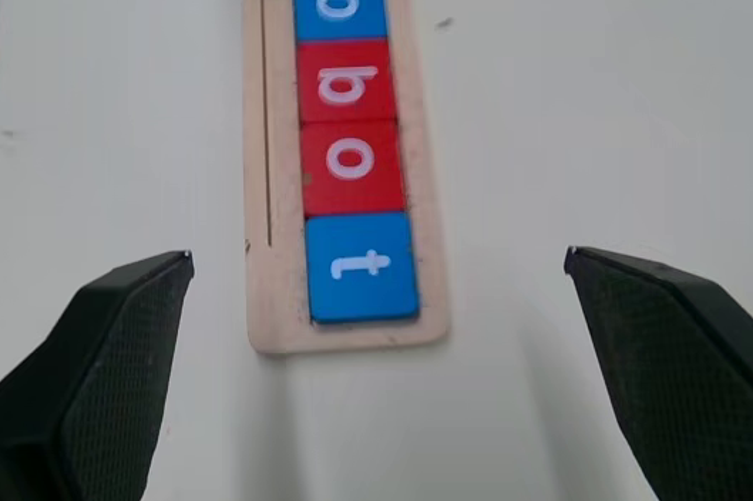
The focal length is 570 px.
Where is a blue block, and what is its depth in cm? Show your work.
Location: (362, 279)
Endpoints: (358, 216), (365, 321)
Apparent size = √((365 − 358)² + (321 − 216)²) = 105 px
True size ≈ 3.2 cm
Depth = focal length × true size ÷ apparent size = 570 × 3.2 ÷ 105 = 17.4 cm
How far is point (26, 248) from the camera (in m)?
0.179
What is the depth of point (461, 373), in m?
0.168
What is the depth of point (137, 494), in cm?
7.7
